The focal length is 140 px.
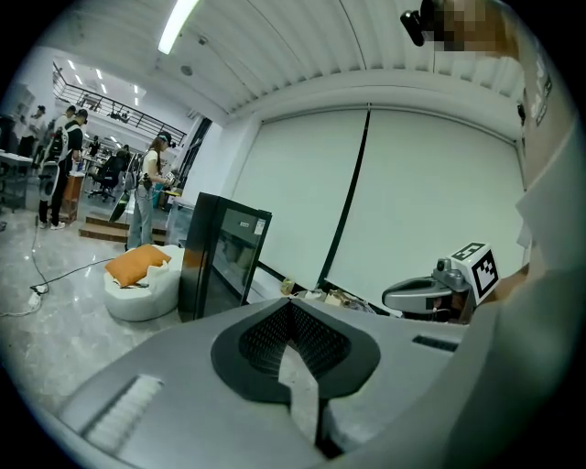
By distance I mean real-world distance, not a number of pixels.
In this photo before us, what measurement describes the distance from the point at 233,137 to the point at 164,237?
2.096 metres

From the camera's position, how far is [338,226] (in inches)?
46.91

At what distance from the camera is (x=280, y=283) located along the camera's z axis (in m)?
1.445

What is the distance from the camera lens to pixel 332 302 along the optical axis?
943mm

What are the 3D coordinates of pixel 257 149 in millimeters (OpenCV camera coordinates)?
(-522, -1276, 1962)

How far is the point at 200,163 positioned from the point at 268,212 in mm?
3044

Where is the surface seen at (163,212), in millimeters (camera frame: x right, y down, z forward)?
(-3149, -469, 2690)

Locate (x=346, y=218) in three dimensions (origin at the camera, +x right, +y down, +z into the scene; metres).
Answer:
(0.508, -0.116, 1.216)

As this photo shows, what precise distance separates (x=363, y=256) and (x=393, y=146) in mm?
1078

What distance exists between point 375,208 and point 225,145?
262.8 cm

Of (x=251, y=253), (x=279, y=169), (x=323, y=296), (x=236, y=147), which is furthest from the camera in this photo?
(x=236, y=147)

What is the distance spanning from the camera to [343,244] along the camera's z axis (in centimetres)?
120.8

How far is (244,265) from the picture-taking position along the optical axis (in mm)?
866

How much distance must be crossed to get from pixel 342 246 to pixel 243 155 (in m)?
2.007

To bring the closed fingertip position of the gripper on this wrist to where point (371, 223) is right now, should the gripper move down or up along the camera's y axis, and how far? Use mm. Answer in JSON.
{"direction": "up", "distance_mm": 114}

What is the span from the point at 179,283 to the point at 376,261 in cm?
159.4

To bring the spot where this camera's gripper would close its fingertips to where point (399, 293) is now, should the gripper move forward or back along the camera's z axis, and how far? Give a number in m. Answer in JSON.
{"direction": "forward", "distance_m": 0.055}

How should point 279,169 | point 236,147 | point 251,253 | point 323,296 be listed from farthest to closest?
1. point 236,147
2. point 279,169
3. point 323,296
4. point 251,253

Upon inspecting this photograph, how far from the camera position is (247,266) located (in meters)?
0.887

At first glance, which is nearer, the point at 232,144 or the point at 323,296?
the point at 323,296

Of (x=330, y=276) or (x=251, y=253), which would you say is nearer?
(x=251, y=253)

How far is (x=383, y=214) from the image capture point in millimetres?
1044

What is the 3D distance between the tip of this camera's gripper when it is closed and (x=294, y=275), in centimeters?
128.1

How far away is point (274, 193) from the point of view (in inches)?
64.03

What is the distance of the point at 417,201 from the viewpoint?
890 mm

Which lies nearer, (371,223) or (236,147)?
(371,223)

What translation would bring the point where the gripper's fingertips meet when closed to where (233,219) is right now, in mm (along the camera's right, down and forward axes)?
(-318, -116, 598)
